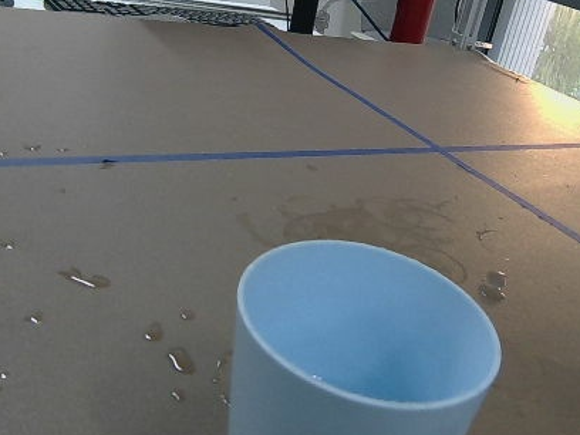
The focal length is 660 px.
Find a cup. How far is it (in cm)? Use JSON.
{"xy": [366, 358], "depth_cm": 22.9}
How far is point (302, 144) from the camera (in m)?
0.54
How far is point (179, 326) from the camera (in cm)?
29.7
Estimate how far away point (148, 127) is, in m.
0.51
